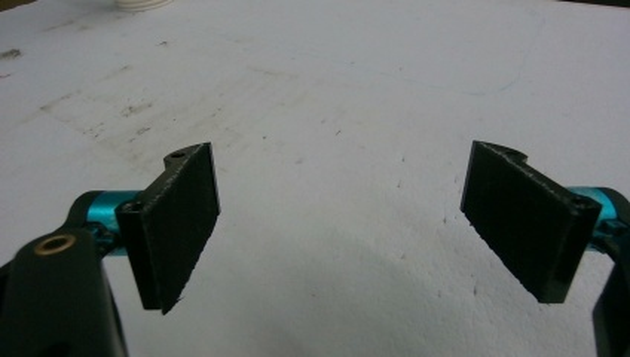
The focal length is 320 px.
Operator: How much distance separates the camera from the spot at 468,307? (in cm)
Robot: 12.1 cm or so.
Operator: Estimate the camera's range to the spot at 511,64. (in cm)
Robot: Close to 23.7 cm.
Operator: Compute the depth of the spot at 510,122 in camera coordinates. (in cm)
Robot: 19.1 cm.
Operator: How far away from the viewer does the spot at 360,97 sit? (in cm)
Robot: Its depth is about 22.1 cm.
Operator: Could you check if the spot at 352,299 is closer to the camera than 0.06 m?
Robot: No.
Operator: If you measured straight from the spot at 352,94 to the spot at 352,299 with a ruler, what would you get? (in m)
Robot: Just about 0.144 m.
